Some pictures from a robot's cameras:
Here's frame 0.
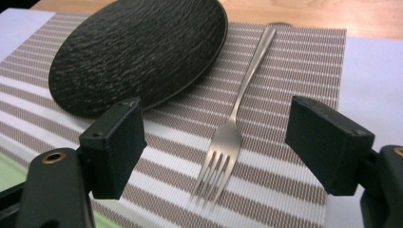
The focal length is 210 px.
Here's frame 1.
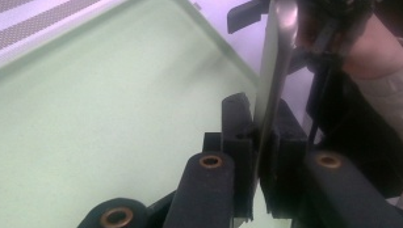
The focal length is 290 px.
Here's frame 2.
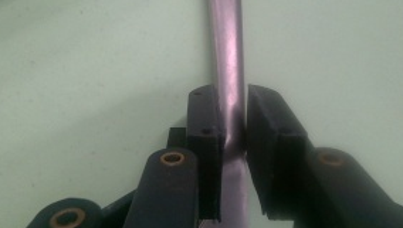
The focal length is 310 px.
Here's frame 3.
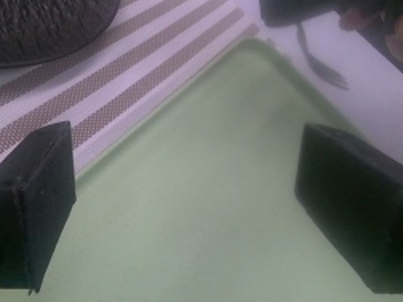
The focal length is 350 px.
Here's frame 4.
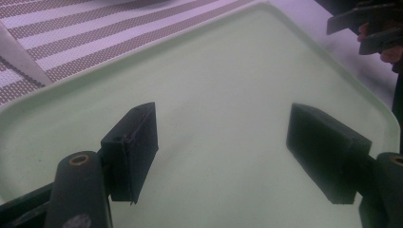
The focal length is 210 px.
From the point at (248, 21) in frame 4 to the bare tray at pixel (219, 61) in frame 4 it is 4.3 inches.
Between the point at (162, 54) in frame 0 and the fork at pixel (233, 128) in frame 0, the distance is 4.7 inches.
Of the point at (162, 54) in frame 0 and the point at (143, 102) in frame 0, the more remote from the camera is the point at (162, 54) in frame 0.
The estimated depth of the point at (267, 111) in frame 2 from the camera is 3.3 inches.
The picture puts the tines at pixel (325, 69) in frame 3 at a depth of 15.4 inches.
